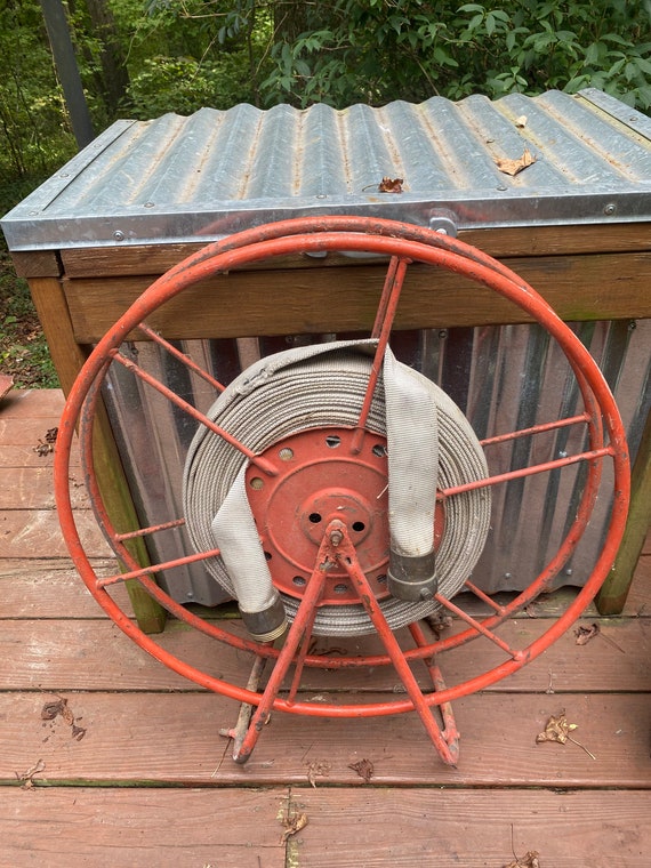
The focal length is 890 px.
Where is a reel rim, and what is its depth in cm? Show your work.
Location: (388, 244)
Endpoints: (69, 404), (626, 477)
Apparent size = sqrt((626 - 69)**2 + (477 - 404)**2) = 562 px
Real size ~ 66.9 cm
Depth = focal length * real size / apparent size = 890 * 66.9 / 562 = 105.9 cm
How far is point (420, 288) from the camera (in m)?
1.211
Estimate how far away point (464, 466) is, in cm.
116.8
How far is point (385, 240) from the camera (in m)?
1.004
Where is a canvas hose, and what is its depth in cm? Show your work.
Location: (329, 404)
Endpoints: (185, 466), (489, 489)
Apparent size = sqrt((489 - 185)**2 + (489 - 466)**2) = 305 px
Real size ~ 38.8 cm
Depth = focal length * real size / apparent size = 890 * 38.8 / 305 = 113.2 cm
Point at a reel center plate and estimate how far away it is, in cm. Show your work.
Location: (319, 503)
Endpoints: (314, 430), (337, 603)
Apparent size = sqrt((337 - 314)**2 + (603 - 430)**2) = 175 px
Real size ~ 23.2 cm
Depth = focal length * real size / apparent size = 890 * 23.2 / 175 = 118.0 cm
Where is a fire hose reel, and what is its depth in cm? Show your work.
Location: (343, 491)
Endpoints: (91, 359), (580, 610)
Apparent size = sqrt((580 - 91)**2 + (610 - 359)**2) = 550 px
Real size ~ 71.8 cm
Depth = focal length * real size / apparent size = 890 * 71.8 / 550 = 116.2 cm
